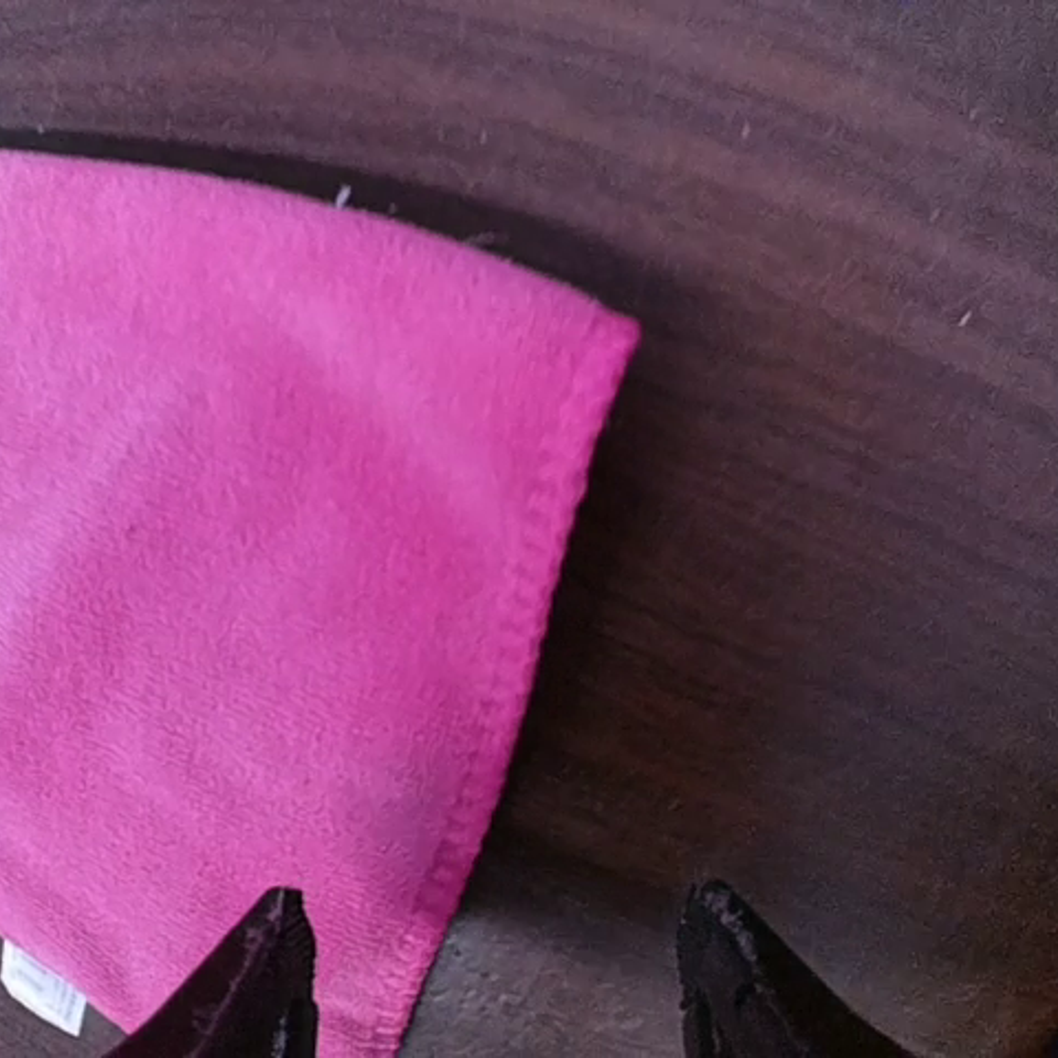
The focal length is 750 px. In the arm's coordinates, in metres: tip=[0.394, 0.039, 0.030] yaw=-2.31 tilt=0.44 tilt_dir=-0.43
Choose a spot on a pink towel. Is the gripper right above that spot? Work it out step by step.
Pink towel: at (177, 479)
Where the gripper would land: (510, 877)
Gap right in the picture ≈ -0.045 m
Gap up in the picture ≈ 0.062 m
Picture right, in the arm's axes = (cos(yaw), sin(yaw)) = (cos(-2.31), sin(-2.31)) = (-0.674, -0.739)
Picture up, in the arm's axes = (-sin(yaw), cos(yaw)) = (0.739, -0.674)
Move = gap right × picture right + gap up × picture up = -0.045 × (-0.674, -0.739) + 0.062 × (0.739, -0.674) = (0.076, -0.009) m
New position = tip + move = (0.394, 0.039) + (0.076, -0.009) = (0.470, 0.030) m
Length of the move = √(0.076² + (-0.009)²) = 0.077 m
Lined up (within 0.02 m)? 0.077 ≥ 0.02, so no
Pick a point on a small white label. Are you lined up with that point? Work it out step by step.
Small white label: at (29, 981)
Where the gripper would land: (510, 877)
Gap right in the picture ≈ -0.099 m
Gap up in the picture ≈ -0.039 m
Picture right, in the arm's axes = (cos(yaw), sin(yaw)) = (cos(-2.31), sin(-2.31)) = (-0.674, -0.739)
Picture up, in the arm's axes = (-sin(yaw), cos(yaw)) = (0.739, -0.674)
Move = gap right × picture right + gap up × picture up = -0.099 × (-0.674, -0.739) + (-0.039) × (0.739, -0.674) = (0.038, 0.099) m
New position = tip + move = (0.394, 0.039) + (0.038, 0.099) = (0.432, 0.138) m
Length of the move = √(0.038² + 0.099²) = 0.106 m
Lined up (within 0.02 m)? 0.106 ≥ 0.02, so no
